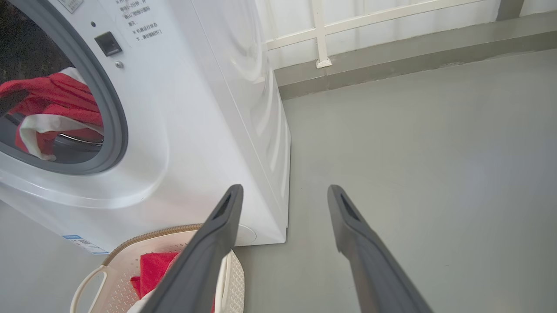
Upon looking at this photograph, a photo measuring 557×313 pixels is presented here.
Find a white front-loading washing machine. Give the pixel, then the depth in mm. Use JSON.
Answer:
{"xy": [195, 131], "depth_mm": 277}

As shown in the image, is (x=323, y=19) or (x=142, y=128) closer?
(x=142, y=128)

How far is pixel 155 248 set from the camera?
0.447 m

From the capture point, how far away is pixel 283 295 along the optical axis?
405 millimetres

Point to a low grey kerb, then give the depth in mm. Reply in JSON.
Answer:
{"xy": [391, 56], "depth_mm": 922}

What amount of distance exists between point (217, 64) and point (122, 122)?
0.537ft

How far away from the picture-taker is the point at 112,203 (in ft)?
1.357

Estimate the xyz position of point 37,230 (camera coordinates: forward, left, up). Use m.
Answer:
(0.788, 0.935, -0.295)

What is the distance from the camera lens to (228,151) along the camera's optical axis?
298mm

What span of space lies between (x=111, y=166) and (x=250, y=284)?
34.6 centimetres

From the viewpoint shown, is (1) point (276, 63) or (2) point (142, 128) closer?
(2) point (142, 128)

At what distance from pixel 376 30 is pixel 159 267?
123.1 cm

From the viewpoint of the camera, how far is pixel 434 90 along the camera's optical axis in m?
0.754

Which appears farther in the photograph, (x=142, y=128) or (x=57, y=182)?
(x=57, y=182)

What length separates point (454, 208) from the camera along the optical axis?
1.420 feet

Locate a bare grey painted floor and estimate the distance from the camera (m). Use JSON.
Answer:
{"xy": [413, 174], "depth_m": 0.522}

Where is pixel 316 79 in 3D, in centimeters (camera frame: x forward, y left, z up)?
(94.5, -17.4, 33.5)

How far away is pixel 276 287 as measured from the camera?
41.9 cm

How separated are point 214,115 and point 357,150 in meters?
0.496

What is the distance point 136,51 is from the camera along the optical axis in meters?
0.214
